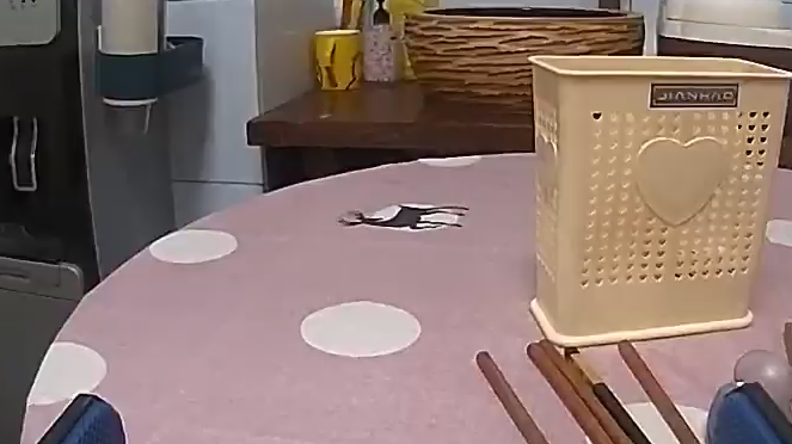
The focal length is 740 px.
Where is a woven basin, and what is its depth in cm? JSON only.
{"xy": [473, 50], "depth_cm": 102.4}
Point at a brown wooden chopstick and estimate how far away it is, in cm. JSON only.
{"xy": [492, 374], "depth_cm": 37.0}
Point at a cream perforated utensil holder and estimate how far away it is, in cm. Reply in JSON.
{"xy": [652, 153], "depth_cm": 37.1}
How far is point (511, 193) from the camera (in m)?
0.683
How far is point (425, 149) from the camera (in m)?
1.032
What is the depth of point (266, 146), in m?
1.061
